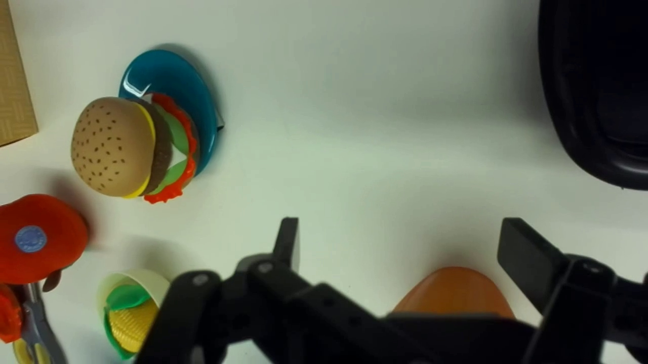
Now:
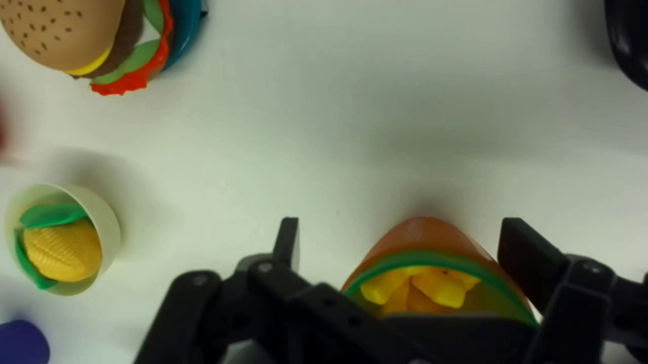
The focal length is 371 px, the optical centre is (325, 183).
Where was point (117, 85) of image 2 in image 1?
[161, 195]
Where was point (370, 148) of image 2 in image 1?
[368, 228]
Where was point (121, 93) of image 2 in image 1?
[165, 200]
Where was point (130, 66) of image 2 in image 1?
[169, 181]
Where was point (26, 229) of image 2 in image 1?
[110, 310]
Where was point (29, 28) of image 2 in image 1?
[91, 174]
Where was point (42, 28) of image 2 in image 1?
[100, 174]
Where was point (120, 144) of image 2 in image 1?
[173, 232]
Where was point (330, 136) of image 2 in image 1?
[333, 219]
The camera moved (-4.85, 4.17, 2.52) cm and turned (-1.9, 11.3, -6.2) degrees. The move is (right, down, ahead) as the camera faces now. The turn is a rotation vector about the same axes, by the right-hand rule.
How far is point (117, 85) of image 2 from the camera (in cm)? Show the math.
Same point in image 1: (161, 195)
Lens distortion: small
Without the rotation = (161, 195) rotated by (1.9, -11.3, 6.2) degrees = (64, 159)
Parallax in y = 159 − 85 = 74 px
Pixels from centre = 159 − 183 = -24 px
Depth = (focal length × move down − pixels from centre × move ahead) / parallax = (371 × 4.17 − (-24) × 2.52) / 74 = (1547.07 − (-60.48)) / 74 = 1607.55 / 74 = 21.7 cm
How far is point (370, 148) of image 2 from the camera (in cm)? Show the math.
Same point in image 1: (368, 228)
Lens distortion: small
Without the rotation = (368, 228) rotated by (1.9, -11.3, 6.2) degrees = (290, 216)
Parallax in x = 290 − 370 = -80 px
Pixels from centre = 290 − 325 = -35 px
Depth = (focal length × move right − pixels from centre × move ahead) / parallax = (371 × (-4.85) − (-35) × 2.52) / (-80) = (-1799.35 − (-88.2)) / (-80) = -1711.15 / (-80) = 21.4 cm
